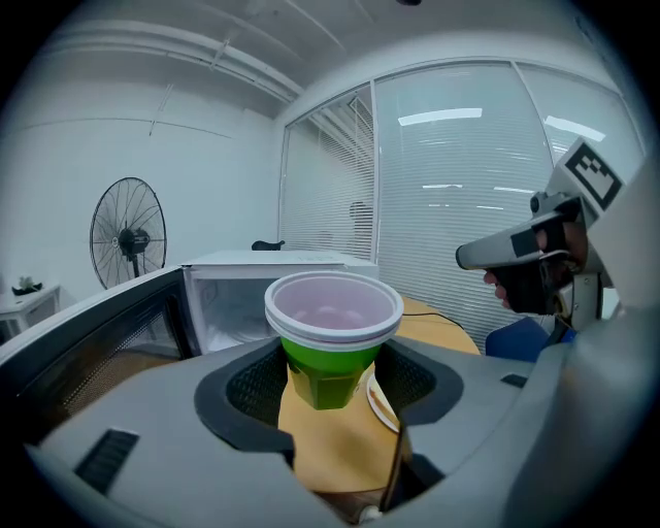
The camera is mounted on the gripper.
Who's closer to the camera, the spot at pixel column 389, row 234 or the green cup located at column 327, row 361? Answer in a sentence.
It's the green cup located at column 327, row 361.

Work out whether the spot at pixel column 404, row 138 or the spot at pixel column 291, row 210 is the more distant one. Tell me briefly.
Looks like the spot at pixel column 291, row 210.

Compare the spot at pixel column 444, row 229 with the spot at pixel column 215, row 139: which one is closer to the camera? Answer in a sentence.
It looks like the spot at pixel column 444, row 229 is nearer.

How far into the scene is the spot at pixel column 224, row 189, counting from the camera? Answer in a sentence.
It's about 59.0 inches away.

What's the distance from my viewpoint to the spot at pixel column 277, row 161? Answer in a sentence.
I'd estimate 69.8 inches.

I'd like to know the distance between the spot at pixel column 404, row 138 and the green cup located at column 327, row 361. Tell me briefly.
Roughly 52.3 inches.

Using depth, how far is the spot at pixel column 444, row 229 from the spot at pixel column 389, row 234? Answer in a sentence.
That's roughly 14.2 inches.

